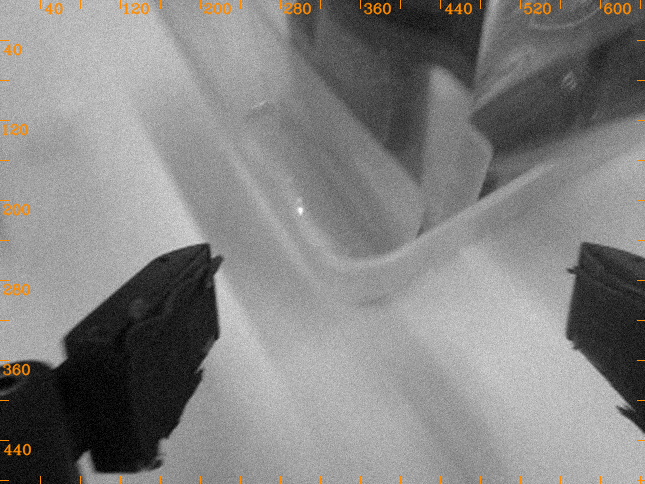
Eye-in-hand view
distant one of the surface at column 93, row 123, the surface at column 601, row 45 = surface at column 93, row 123
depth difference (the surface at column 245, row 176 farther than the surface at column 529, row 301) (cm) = 4.4
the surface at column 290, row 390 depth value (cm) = 16.5
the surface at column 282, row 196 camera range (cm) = 20.8
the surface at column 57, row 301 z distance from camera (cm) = 19.3
